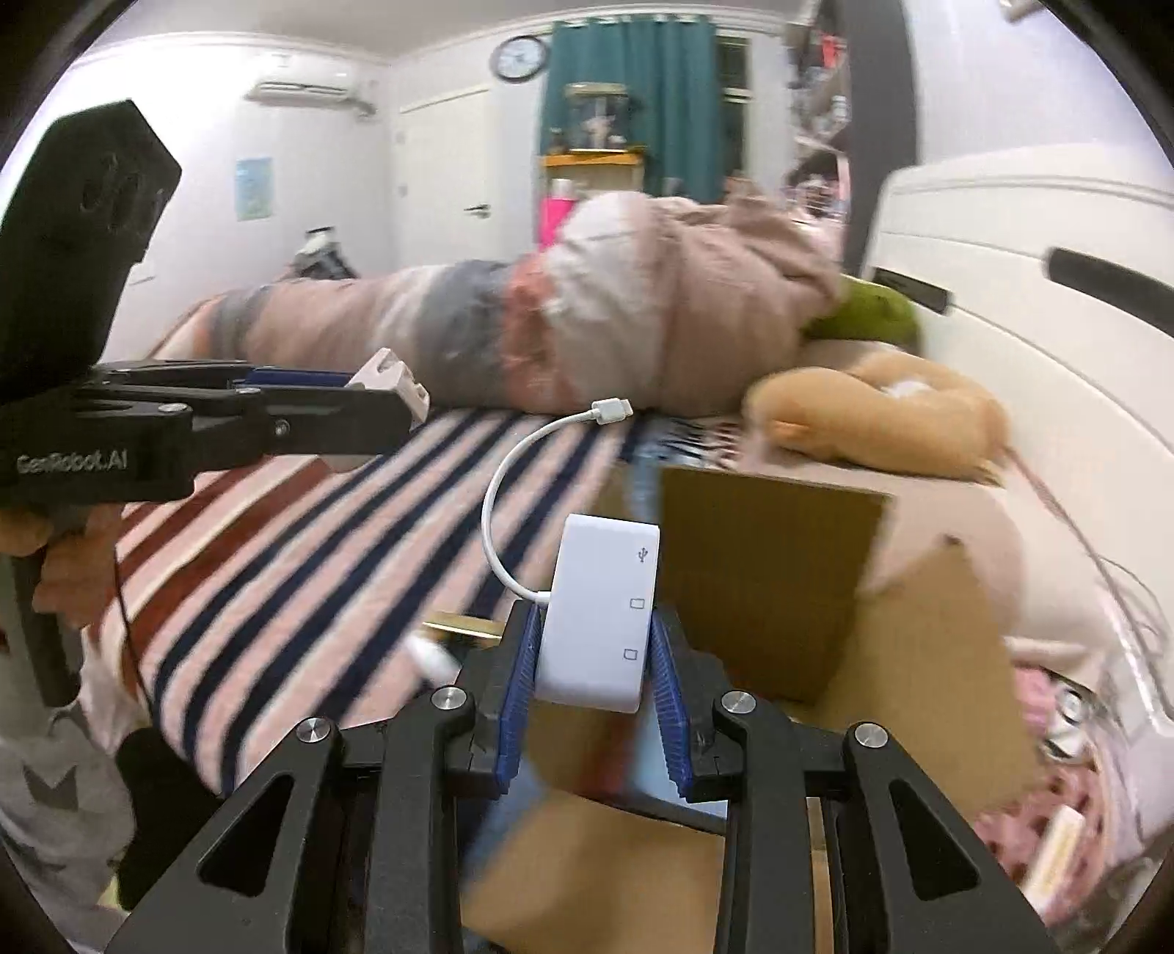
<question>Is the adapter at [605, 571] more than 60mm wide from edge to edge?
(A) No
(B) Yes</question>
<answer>(A) No</answer>
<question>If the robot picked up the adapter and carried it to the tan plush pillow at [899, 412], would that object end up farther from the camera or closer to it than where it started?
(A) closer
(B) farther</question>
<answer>(B) farther</answer>
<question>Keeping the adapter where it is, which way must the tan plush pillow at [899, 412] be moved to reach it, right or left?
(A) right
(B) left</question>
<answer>(B) left</answer>
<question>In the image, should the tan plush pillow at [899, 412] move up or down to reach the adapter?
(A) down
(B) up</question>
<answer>(A) down</answer>
